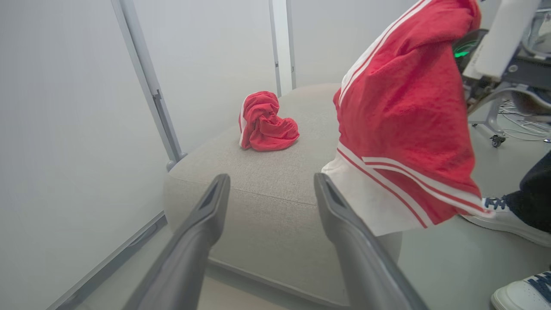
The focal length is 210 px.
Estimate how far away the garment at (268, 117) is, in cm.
44.8
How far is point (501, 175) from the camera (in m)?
0.758
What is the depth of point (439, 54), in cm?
15.0
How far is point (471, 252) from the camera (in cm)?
52.0
